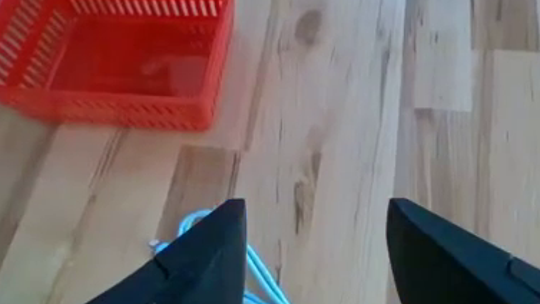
Looking at the image, is the red basket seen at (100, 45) situated on the gripper's left or right? left
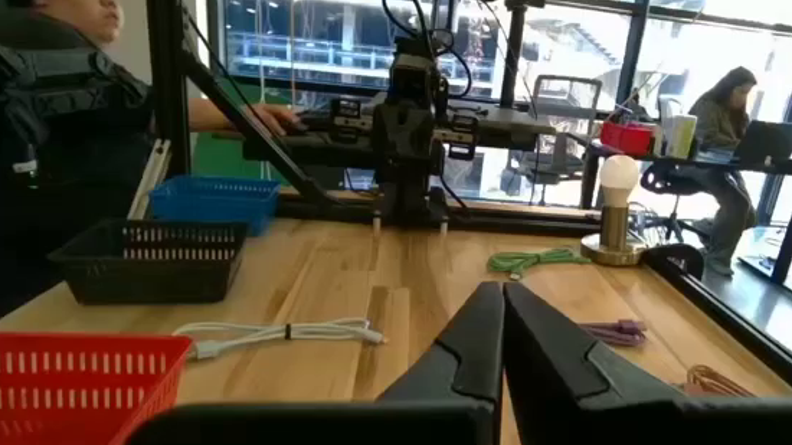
Looking at the image, is the black basket seen at (138, 261) situated on the gripper's left or right? left
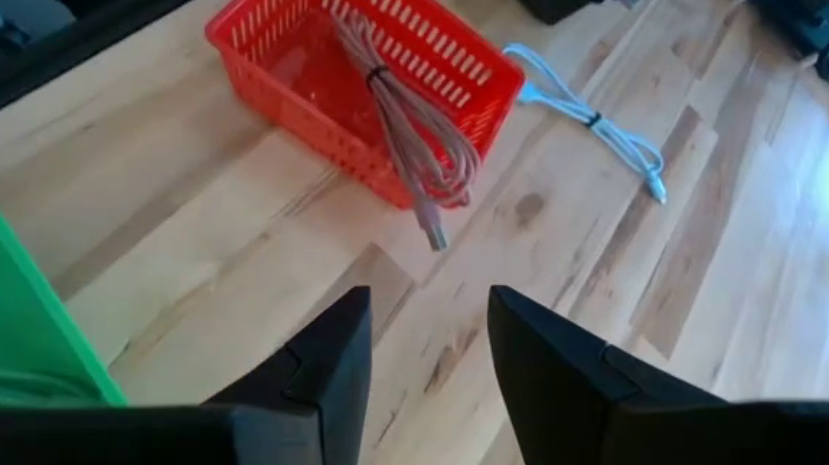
Looking at the image, is the green basket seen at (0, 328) situated on the gripper's left or right? left
